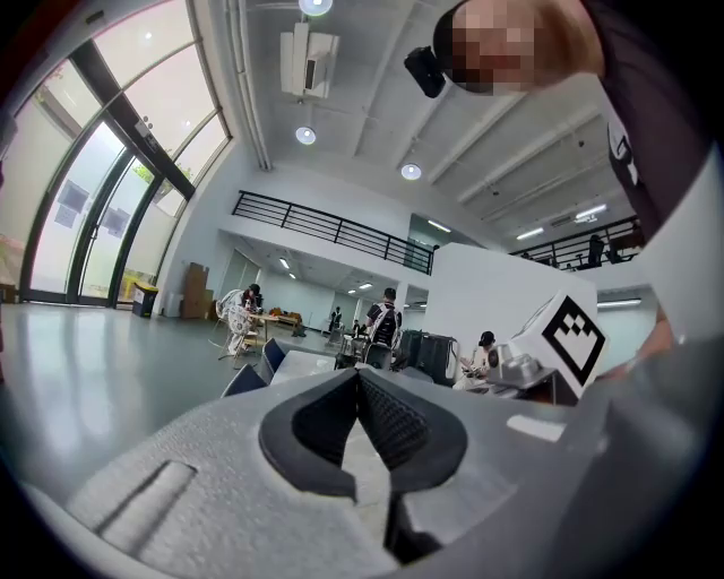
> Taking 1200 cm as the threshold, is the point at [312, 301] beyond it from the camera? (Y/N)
N
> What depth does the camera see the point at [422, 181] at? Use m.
Around 5.12 m.
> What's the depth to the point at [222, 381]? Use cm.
I'd say 146 cm.
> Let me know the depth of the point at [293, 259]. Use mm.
I'd say 5244 mm.
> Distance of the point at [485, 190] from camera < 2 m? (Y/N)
N
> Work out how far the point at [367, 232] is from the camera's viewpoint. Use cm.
The point at [367, 232] sits about 468 cm away.
